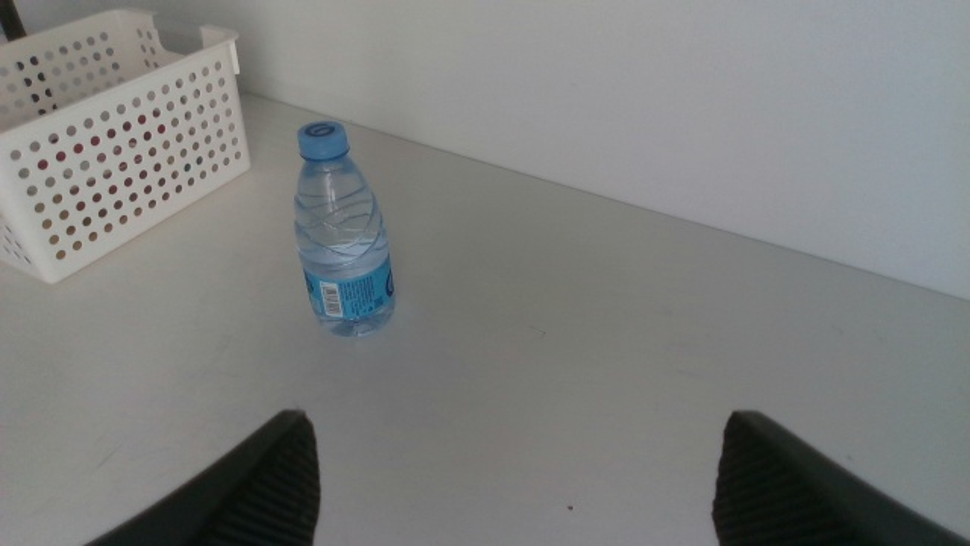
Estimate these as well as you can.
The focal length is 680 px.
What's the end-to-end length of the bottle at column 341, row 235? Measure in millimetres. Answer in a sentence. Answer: The physical length of the bottle at column 341, row 235 comes to roughly 167 millimetres.
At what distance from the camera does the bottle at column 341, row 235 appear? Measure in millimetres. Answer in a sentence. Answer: Along the camera's viewing axis, the bottle at column 341, row 235 is 482 millimetres out.
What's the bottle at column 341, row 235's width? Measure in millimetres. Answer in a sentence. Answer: In reality, the bottle at column 341, row 235 is 64 millimetres wide.
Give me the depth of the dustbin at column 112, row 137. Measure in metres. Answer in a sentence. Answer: The z-distance from the camera to the dustbin at column 112, row 137 is 0.590 metres.
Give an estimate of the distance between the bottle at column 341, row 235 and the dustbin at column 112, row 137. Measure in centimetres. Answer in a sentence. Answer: Measured point to point, the bottle at column 341, row 235 and the dustbin at column 112, row 137 are 25.8 centimetres apart.
